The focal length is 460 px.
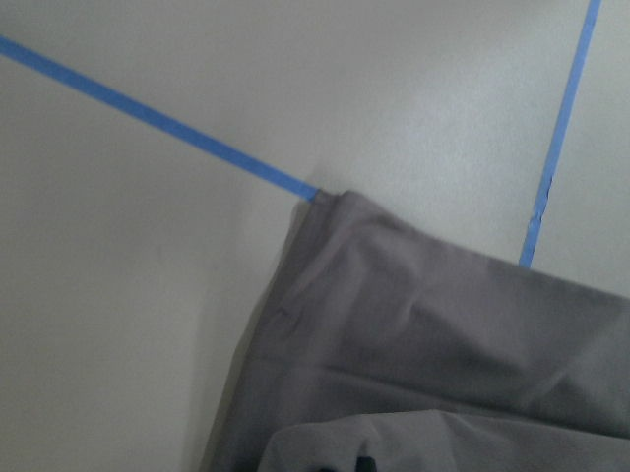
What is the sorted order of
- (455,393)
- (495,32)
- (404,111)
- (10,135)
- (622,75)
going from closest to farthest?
1. (10,135)
2. (455,393)
3. (404,111)
4. (495,32)
5. (622,75)

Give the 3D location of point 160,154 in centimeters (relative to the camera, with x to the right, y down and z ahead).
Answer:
(-9.3, -5.1, 27.7)

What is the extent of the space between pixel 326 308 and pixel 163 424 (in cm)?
11.4

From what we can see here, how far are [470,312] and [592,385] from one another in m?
0.109

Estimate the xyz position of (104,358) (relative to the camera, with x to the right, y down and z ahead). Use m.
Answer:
(-0.117, 0.067, 0.254)

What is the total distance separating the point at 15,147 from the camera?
0.846ft

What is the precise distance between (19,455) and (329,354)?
175mm

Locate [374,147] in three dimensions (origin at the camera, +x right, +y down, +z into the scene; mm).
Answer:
(40, -62, 312)

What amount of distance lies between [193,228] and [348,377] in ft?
0.432

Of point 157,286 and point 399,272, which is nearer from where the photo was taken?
point 157,286

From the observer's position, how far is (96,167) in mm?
267

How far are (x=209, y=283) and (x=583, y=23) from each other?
0.367m

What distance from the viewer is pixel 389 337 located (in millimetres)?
295

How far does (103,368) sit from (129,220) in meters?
0.084

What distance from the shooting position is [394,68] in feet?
1.066

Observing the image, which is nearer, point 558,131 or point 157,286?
point 157,286

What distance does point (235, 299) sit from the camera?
0.901 feet

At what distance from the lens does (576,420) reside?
0.320 m

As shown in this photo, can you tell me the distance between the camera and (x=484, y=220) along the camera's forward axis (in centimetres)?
32.6

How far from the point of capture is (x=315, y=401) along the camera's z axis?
0.277m

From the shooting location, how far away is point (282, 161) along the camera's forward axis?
29.5 centimetres

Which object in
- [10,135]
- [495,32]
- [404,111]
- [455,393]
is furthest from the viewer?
[495,32]

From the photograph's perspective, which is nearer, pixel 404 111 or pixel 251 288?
pixel 251 288
